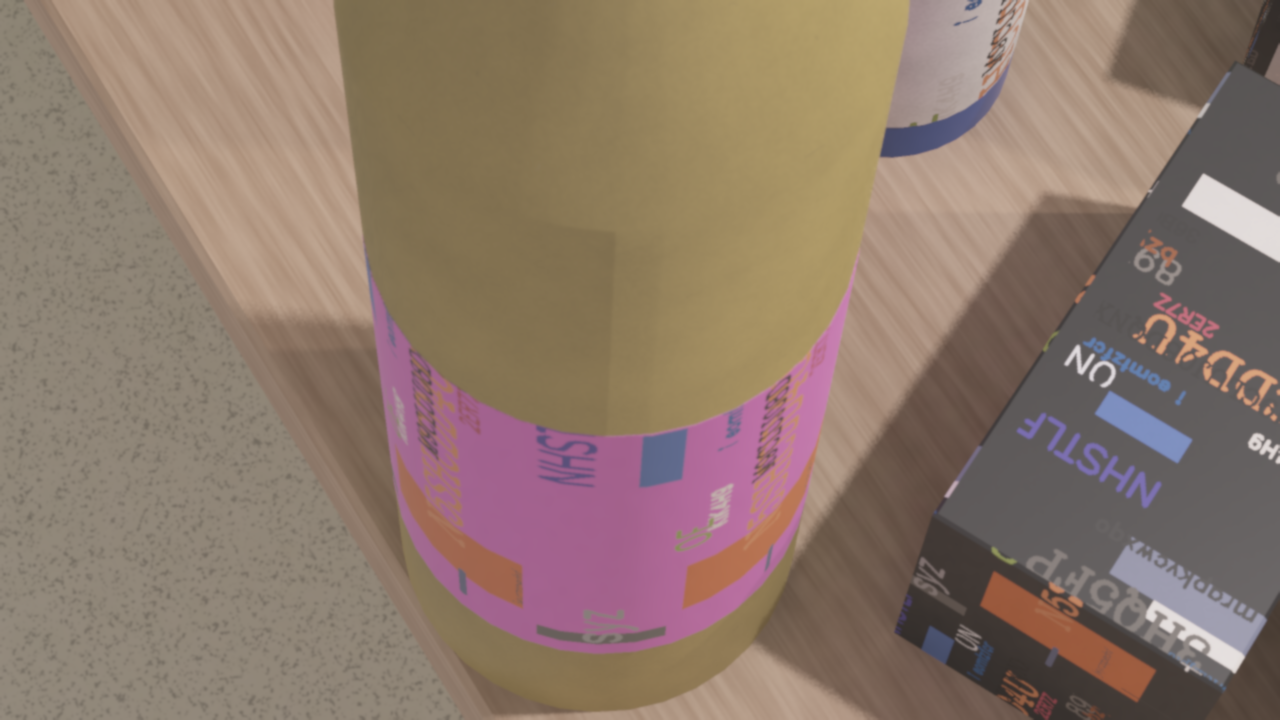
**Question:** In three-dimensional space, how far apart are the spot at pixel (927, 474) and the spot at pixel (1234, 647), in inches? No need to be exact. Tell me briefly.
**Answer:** Close to 4 inches.

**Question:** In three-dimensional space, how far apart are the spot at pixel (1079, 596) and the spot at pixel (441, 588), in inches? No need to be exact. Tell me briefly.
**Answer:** Close to 5 inches.

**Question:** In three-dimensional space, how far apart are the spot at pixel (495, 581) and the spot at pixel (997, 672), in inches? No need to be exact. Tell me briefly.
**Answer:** Close to 5 inches.

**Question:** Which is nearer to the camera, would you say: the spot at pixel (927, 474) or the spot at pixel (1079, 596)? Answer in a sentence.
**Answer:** It looks like the spot at pixel (1079, 596) is nearer.

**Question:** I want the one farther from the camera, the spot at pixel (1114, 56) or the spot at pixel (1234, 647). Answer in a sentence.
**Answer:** It would be the spot at pixel (1114, 56).

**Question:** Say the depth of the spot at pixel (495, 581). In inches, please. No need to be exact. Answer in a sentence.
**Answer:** The camera is 23 inches from the spot at pixel (495, 581).

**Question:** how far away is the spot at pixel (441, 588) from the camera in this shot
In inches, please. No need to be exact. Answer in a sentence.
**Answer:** Its depth is about 24 inches.

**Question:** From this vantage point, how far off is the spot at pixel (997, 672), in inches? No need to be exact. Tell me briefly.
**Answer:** About 25 inches.

